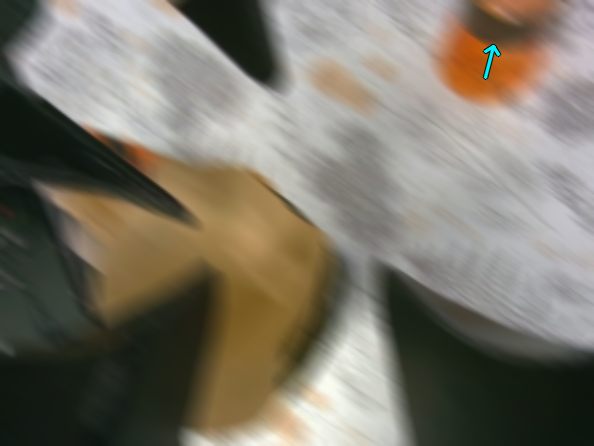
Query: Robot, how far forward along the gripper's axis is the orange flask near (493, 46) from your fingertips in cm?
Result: 20.3
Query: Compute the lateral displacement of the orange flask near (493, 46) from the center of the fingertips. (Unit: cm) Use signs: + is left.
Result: -15.1
